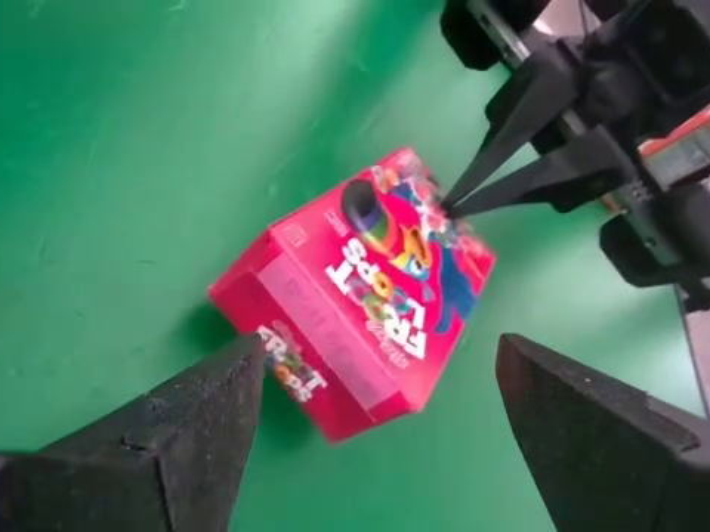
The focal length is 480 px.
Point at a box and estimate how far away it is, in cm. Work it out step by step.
Pixel: (355, 282)
Endpoints: (299, 209), (438, 378)
Size in pixels = sqrt((438 - 299)^2 + (378 - 209)^2) = 219 px
True size ≈ 7.1 cm
Depth = focal length * true size / size in pixels = 480 * 7.1 / 219 = 15.6 cm
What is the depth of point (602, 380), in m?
0.080
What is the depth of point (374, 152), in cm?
28.2
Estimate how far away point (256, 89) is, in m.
0.246
